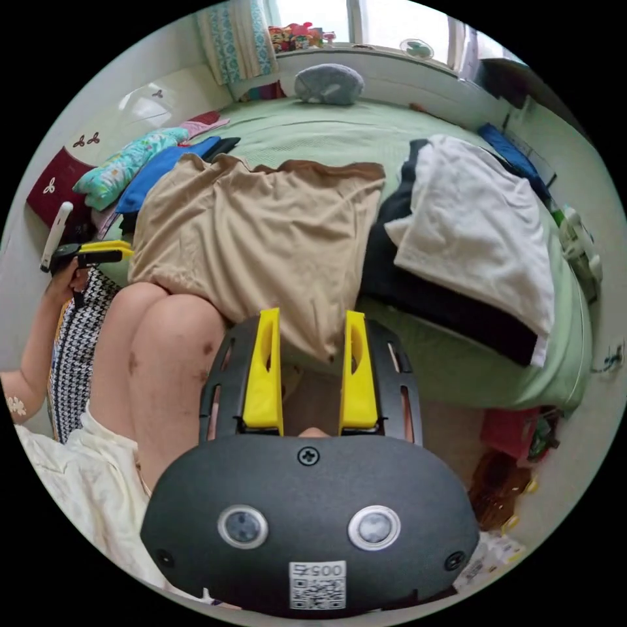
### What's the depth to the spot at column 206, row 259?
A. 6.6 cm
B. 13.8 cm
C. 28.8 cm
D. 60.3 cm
C.

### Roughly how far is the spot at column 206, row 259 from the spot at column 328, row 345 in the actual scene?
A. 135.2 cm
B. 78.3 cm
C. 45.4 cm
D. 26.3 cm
D.

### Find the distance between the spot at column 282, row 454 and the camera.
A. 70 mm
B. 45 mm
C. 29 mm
B.

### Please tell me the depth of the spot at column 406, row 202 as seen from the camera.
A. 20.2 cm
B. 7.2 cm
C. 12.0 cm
A.

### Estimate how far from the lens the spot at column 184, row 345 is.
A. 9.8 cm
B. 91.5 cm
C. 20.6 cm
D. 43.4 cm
C.

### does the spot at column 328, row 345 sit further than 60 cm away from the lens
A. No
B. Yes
A.

